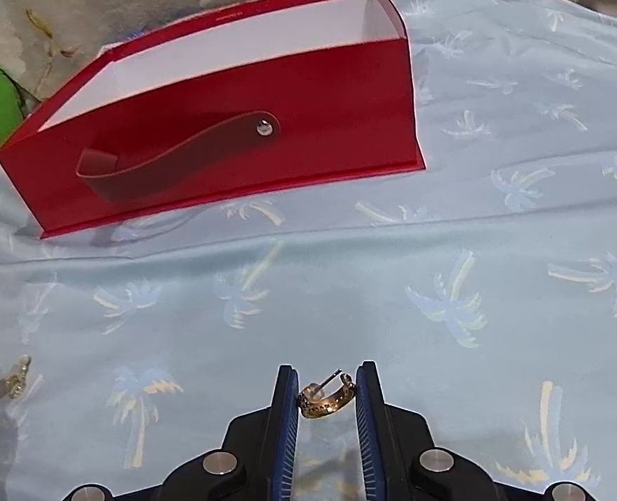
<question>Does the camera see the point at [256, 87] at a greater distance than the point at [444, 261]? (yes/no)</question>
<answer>yes</answer>
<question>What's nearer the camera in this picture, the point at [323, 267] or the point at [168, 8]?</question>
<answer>the point at [323, 267]</answer>
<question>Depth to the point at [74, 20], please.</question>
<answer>54.0 centimetres</answer>
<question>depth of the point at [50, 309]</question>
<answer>25.4 centimetres</answer>
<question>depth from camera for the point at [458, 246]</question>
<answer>21.7 centimetres</answer>
